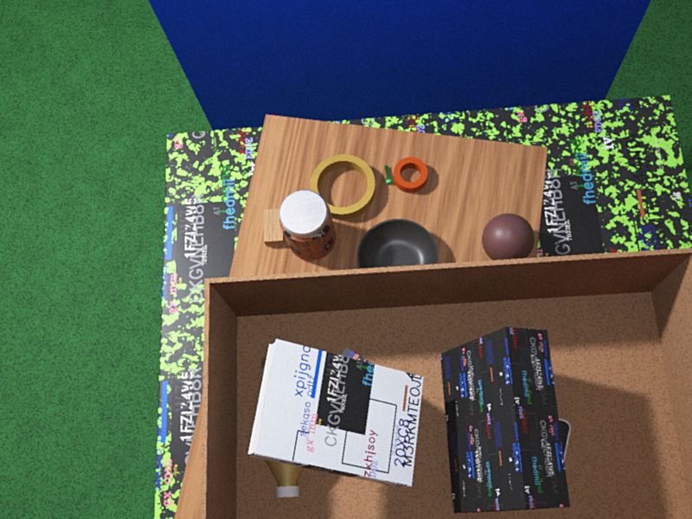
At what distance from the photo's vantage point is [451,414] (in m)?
1.010

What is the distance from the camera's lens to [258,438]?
2.850 feet

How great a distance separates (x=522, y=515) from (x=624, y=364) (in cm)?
24.6

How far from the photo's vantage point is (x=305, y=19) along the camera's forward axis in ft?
4.185

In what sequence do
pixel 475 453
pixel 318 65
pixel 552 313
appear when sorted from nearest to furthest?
pixel 475 453, pixel 552 313, pixel 318 65

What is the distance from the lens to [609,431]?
1.028 meters

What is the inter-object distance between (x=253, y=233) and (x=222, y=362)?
0.234 metres

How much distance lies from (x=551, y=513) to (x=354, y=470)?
0.288 meters

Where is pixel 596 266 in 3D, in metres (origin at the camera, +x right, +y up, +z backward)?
(0.313, -0.009, -0.965)

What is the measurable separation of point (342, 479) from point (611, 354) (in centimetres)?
40.5

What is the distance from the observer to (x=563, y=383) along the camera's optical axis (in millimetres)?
1053

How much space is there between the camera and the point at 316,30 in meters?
1.306

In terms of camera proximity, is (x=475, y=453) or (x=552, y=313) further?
(x=552, y=313)

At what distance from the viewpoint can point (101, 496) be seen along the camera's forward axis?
5.861 feet

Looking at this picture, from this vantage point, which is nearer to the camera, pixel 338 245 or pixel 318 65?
pixel 338 245

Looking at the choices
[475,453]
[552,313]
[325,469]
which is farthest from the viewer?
[552,313]

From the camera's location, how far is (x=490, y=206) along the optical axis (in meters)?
1.147

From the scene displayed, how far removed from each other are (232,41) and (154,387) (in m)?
0.908

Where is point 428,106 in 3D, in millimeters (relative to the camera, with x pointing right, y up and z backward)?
(167, 309, -1562)

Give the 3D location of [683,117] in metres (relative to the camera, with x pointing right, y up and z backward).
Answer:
(0.868, 0.366, -1.984)

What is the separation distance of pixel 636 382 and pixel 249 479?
539 mm

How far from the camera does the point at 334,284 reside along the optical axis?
3.238ft

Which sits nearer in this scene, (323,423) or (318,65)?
(323,423)
